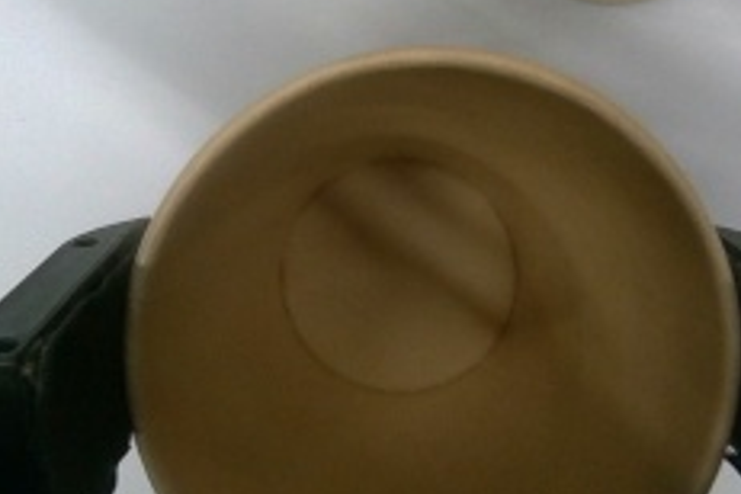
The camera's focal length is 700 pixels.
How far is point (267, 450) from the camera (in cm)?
10.2
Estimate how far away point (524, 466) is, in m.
0.104
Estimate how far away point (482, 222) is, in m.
0.152
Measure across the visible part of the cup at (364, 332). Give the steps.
Actual size: about 6.8 cm
Edges: (133, 332), (736, 332)
Size in the image = 736 - 133 = 603 px
